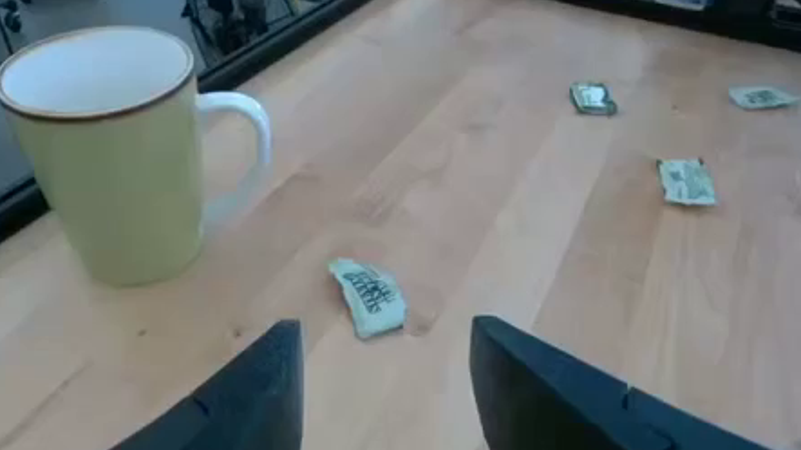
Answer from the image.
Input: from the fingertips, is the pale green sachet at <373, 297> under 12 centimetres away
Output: No.
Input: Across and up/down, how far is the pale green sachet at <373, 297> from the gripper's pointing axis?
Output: 1.4 centimetres to the right; 8.7 centimetres down.
